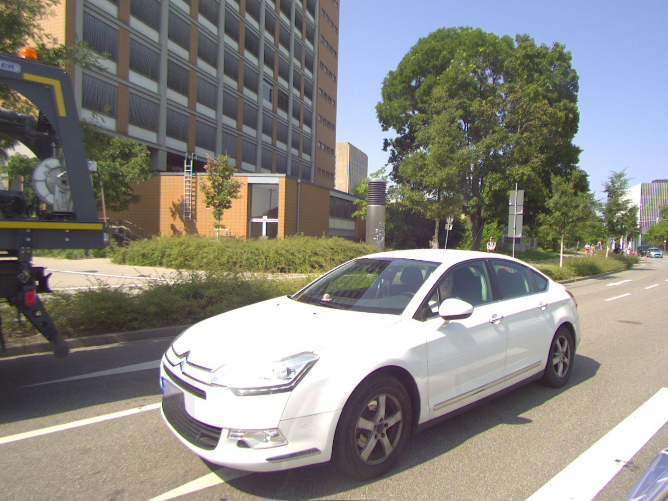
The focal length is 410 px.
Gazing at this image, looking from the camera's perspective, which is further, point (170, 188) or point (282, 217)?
point (170, 188)

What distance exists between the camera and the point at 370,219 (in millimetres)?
19992

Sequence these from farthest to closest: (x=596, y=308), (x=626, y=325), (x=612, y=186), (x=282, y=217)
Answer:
(x=612, y=186)
(x=282, y=217)
(x=596, y=308)
(x=626, y=325)

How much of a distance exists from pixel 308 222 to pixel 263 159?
786 inches

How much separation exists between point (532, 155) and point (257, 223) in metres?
20.2

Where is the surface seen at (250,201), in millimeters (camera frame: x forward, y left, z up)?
(25929, 5236, 2971)

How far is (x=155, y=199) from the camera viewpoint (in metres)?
27.4

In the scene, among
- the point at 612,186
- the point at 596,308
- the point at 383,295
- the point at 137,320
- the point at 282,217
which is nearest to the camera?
the point at 383,295

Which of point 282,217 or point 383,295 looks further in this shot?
point 282,217

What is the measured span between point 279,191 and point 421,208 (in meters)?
13.3

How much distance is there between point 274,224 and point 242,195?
13.9 feet

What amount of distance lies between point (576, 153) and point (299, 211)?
2076 cm

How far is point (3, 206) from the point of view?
5.29 m

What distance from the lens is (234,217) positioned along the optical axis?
2585cm

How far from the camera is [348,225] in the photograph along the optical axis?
34.8 meters

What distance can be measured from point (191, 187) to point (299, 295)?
24405mm

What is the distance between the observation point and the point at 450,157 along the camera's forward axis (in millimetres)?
12598

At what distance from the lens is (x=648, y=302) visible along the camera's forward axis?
11.4 metres

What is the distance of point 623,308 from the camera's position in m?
10.2

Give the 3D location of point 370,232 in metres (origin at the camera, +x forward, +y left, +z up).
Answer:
(19.98, -1.76, 0.85)

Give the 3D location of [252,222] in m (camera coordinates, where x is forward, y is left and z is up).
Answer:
(26.40, 5.20, 1.71)

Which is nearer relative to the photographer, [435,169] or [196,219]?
[435,169]

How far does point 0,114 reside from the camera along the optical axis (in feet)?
16.1
